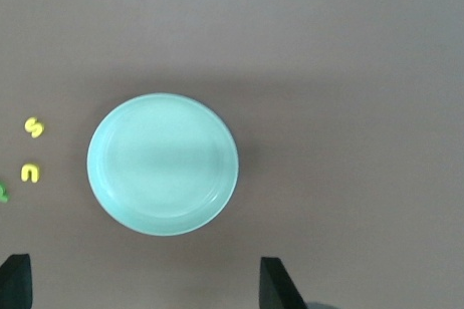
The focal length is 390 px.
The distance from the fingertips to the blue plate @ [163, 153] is 366 millimeters.
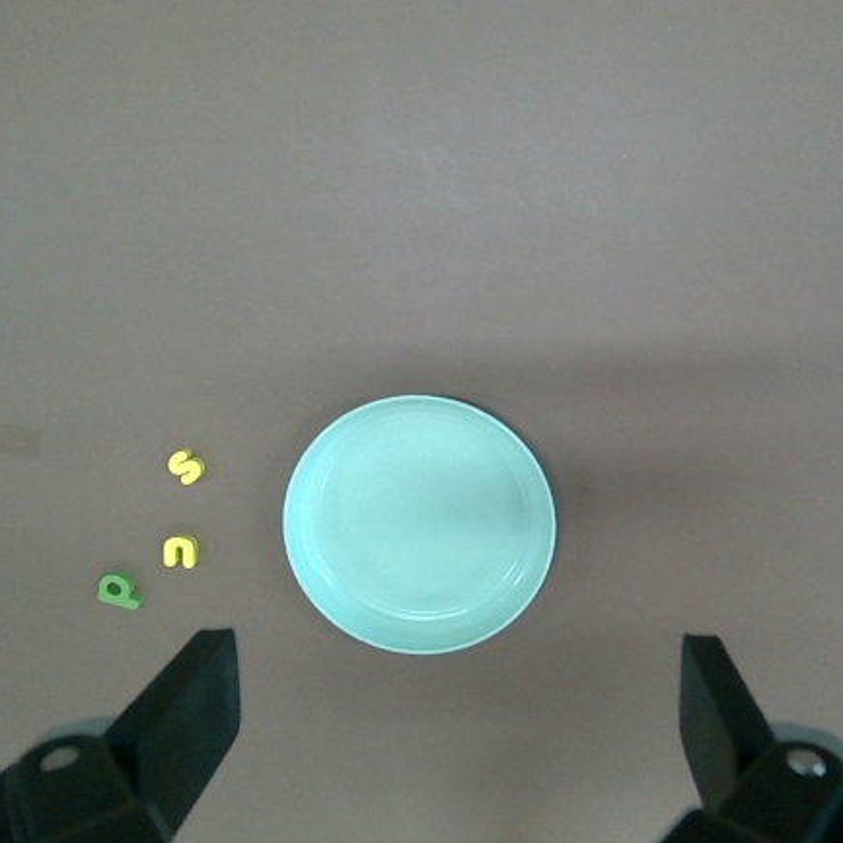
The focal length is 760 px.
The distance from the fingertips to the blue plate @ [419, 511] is 413 millimeters.
